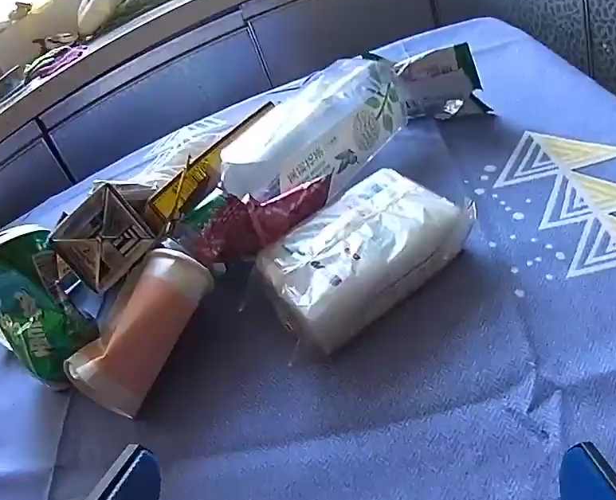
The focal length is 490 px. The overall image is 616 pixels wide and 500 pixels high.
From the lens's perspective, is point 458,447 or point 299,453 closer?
point 458,447

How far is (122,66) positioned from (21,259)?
59.1 centimetres

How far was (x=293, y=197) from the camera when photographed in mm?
257

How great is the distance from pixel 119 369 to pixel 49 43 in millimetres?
1128

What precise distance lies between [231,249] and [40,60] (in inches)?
31.07

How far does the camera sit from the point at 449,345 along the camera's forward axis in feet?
0.692

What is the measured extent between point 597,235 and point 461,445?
0.134 metres

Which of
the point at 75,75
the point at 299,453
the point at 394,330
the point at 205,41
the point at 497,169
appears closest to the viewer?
the point at 299,453

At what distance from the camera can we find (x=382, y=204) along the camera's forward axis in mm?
244

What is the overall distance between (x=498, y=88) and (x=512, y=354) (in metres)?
0.258

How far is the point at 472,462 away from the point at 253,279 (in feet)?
0.566

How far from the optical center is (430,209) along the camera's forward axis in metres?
0.230

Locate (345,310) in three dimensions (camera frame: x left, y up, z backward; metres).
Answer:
(-0.016, -0.027, -0.213)

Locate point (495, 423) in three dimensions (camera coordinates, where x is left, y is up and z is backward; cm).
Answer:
(-7.5, -6.9, -17.6)

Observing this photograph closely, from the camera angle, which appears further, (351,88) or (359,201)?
(351,88)

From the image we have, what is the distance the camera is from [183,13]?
0.726 m

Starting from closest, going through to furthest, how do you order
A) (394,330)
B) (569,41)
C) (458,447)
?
(458,447) → (394,330) → (569,41)

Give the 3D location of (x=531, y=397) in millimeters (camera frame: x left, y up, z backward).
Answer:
(-91, -59, -177)

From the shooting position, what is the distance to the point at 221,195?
282mm

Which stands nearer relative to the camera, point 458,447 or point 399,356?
point 458,447

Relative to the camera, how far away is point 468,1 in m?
0.789

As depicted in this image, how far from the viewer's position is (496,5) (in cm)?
73.2

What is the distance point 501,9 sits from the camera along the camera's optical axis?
725 millimetres
